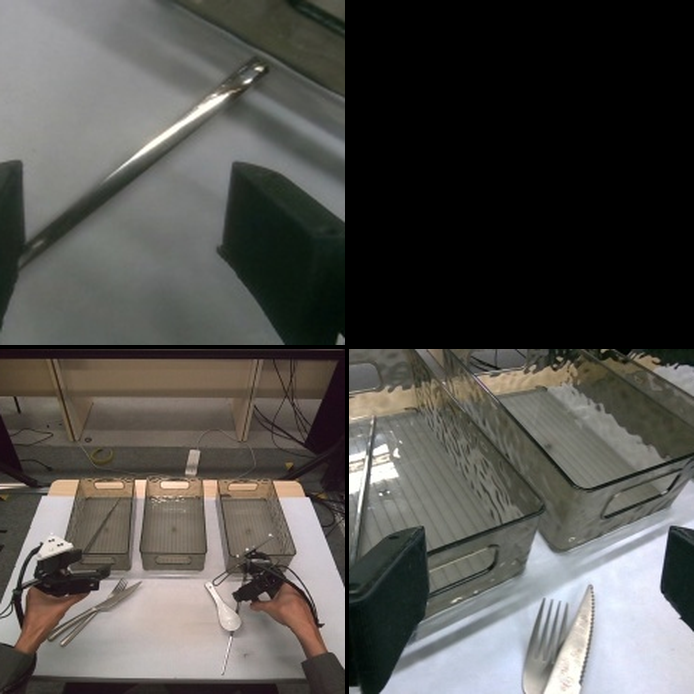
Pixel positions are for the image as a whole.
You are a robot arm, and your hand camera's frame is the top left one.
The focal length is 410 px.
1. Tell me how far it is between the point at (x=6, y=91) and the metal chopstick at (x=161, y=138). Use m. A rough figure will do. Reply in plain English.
Going straight from the point at (x=6, y=91) to the metal chopstick at (x=161, y=138) covers 0.05 meters.
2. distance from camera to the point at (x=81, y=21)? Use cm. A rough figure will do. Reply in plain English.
The range from the camera to the point at (x=81, y=21) is 12 centimeters.
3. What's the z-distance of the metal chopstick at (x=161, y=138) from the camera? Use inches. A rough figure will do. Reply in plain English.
From the lens, the metal chopstick at (x=161, y=138) is about 5 inches away.
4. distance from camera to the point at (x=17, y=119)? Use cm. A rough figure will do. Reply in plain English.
The estimated depth of the point at (x=17, y=119) from the camera is 12 centimeters.
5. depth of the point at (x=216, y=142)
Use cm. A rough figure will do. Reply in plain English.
The distance from the camera to the point at (x=216, y=142) is 13 centimeters.
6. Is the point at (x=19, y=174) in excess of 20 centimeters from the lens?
no
